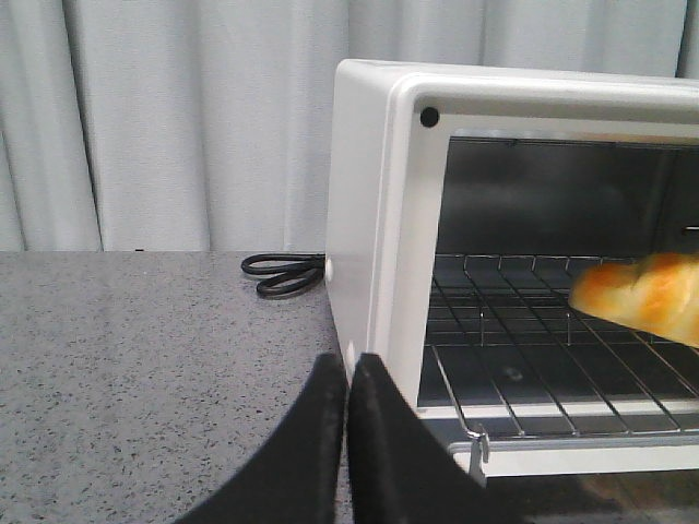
Estimate the camera's range to pixel (406, 132). (in mm) A rough figure will do.
about 209 mm
Range to pixel (658, 353)? (in mm) A rough figure will do.
about 387 mm
Estimate the depth separation of pixel (367, 218) relative to pixel (416, 479). (in mm) A rough figure will do.
about 187 mm
Find the real distance, not the image one, between pixel (367, 218) and pixel (28, 152). (in mm) A rough figure will do.
about 438 mm
